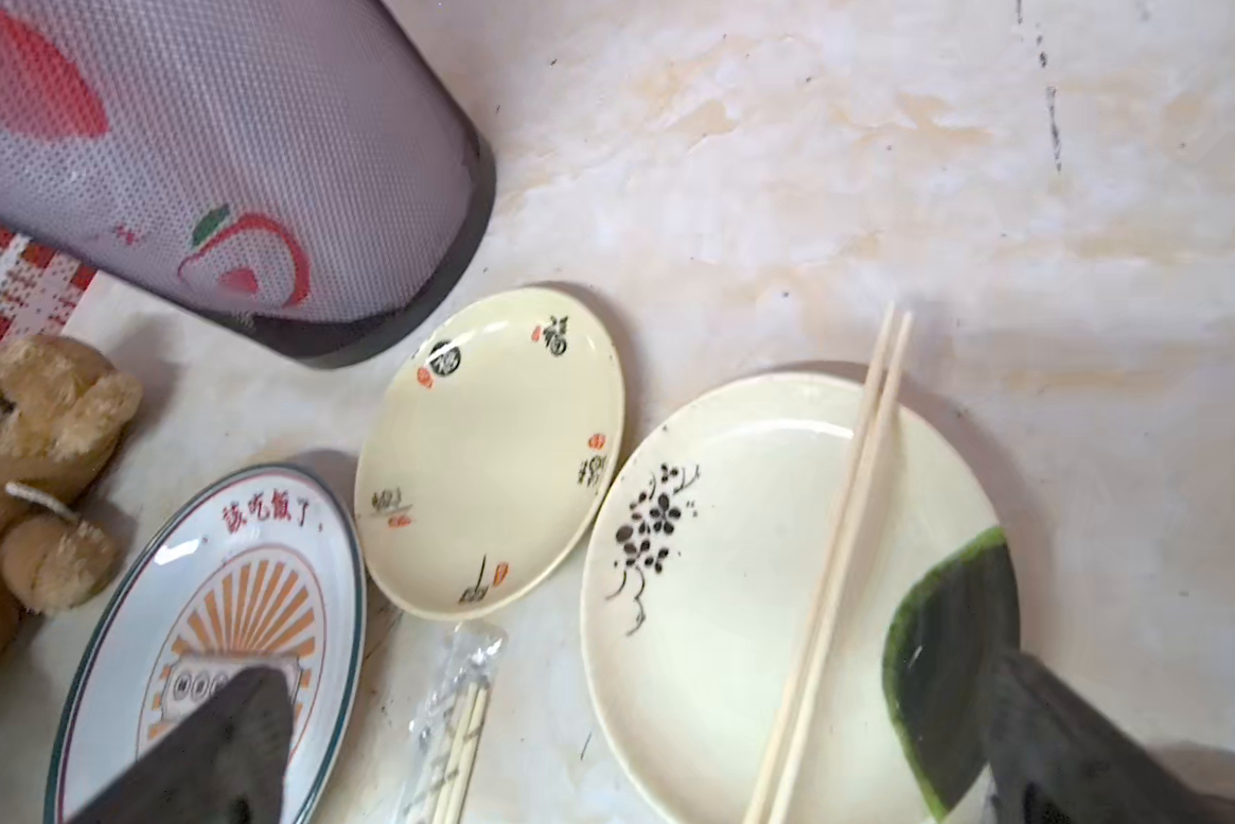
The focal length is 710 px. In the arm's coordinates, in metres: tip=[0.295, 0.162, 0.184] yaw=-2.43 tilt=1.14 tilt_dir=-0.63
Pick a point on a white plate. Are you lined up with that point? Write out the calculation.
White plate: at (694, 607)
Going straight down, the gripper lands at: (871, 806)
Offset right in the picture ≈ -0.056 m
Offset up in the picture ≈ 0.061 m
Picture right, in the arm's axes = (cos(yaw), sin(yaw)) = (cos(-2.43), sin(-2.43)) = (-0.757, -0.653)
Picture up, in the arm's axes = (-sin(yaw), cos(yaw)) = (0.653, -0.757)
Move = offset right · picture right + offset up · picture up = -0.056 · (-0.757, -0.653) + 0.061 · (0.653, -0.757) = (0.082, -0.010) m
New position = tip + move = (0.295, 0.162) + (0.082, -0.010) = (0.377, 0.152) m
Length of the move = √(0.082² + (-0.010)²) = 0.083 m
Lined up (within 0.02 m)? 0.083 ≥ 0.02, so no
